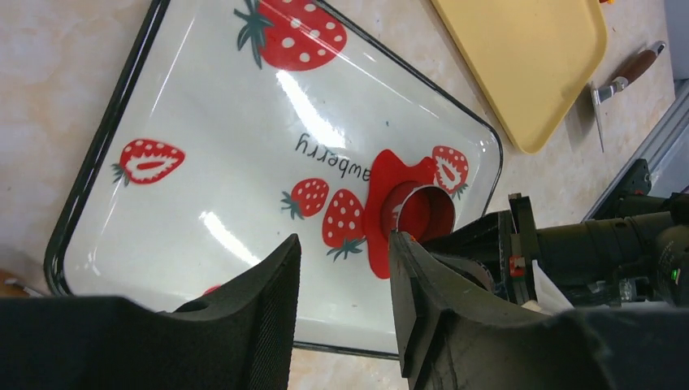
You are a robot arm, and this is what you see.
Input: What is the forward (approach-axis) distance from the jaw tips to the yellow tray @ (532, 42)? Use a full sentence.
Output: Depth-wise, along the approach, the yellow tray @ (532, 42) lies in front of the fingers by 318 mm.
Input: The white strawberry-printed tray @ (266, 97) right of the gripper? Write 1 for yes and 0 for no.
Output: 0
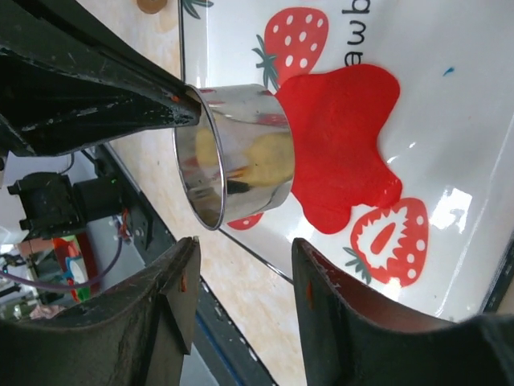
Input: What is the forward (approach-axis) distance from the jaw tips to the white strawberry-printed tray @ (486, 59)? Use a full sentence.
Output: Depth-wise, along the approach, the white strawberry-printed tray lies in front of the fingers by 54 mm.
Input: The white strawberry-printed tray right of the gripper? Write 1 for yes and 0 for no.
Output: 1
